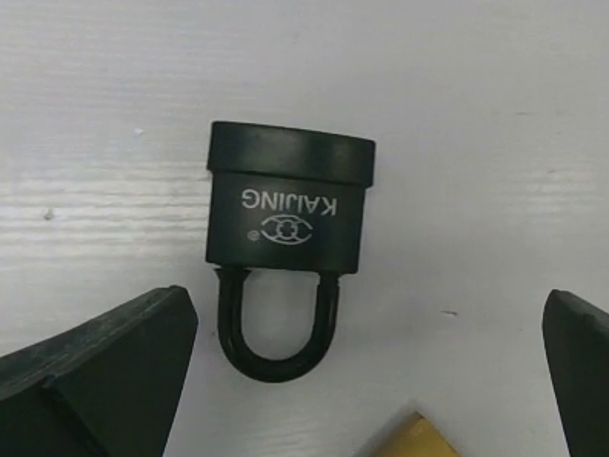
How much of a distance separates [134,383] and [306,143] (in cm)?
10.5

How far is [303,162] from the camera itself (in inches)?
7.99

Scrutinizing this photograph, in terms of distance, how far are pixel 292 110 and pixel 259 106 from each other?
1.3cm

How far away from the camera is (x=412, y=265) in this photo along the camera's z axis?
23.5cm

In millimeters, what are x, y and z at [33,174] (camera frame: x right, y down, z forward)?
(-93, -18, 220)

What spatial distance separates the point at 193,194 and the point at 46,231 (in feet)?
0.17

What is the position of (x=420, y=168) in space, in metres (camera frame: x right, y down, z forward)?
(0.046, -0.024, 0.237)

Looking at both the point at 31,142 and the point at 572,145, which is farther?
the point at 572,145

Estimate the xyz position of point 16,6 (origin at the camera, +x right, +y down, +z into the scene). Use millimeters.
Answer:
(-99, -77, 222)

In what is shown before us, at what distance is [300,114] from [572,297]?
0.13 metres

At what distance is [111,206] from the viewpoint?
0.22 metres

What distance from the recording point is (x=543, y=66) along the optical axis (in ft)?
0.81

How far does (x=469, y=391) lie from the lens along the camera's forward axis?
23.6 centimetres

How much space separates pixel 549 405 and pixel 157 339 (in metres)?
0.18

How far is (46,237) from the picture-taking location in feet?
0.72

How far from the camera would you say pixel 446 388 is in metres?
0.23

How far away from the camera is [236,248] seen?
20.3 cm

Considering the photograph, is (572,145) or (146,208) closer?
(146,208)

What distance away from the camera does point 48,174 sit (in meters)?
0.22

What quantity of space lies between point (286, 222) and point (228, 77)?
0.06 meters
